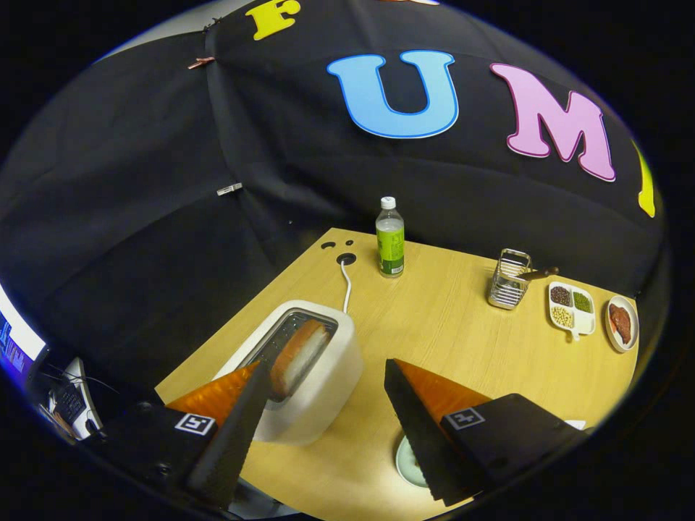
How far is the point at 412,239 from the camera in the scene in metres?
0.728

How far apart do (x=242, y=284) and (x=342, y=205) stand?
1.783 feet

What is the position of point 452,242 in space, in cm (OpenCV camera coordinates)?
(31.4, -6.3, 66.3)

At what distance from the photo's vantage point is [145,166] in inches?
19.42

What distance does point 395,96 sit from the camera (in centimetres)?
43.4

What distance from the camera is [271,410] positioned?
172mm

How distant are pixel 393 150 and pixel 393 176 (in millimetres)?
87

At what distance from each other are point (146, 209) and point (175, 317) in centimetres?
45.8

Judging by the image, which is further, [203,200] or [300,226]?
[300,226]

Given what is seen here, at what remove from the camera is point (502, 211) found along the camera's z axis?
0.516m

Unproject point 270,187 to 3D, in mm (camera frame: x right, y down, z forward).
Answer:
(-280, -316, 810)

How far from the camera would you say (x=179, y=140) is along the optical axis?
0.557 meters

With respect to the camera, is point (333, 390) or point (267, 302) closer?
point (333, 390)

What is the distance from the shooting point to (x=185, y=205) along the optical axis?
2.169 ft

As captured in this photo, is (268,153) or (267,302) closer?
(267,302)

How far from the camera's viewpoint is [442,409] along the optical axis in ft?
0.254

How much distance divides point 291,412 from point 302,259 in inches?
22.16

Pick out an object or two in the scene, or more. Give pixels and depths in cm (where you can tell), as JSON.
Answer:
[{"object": "white cable", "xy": [349, 284]}, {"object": "monitor", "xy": [6, 329]}, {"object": "wire basket", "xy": [509, 279]}, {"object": "white toaster", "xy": [322, 376], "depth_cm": 21.3}, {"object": "wooden table", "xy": [452, 325], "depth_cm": 42.7}, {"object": "green label", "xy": [389, 239], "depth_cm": 50.8}]
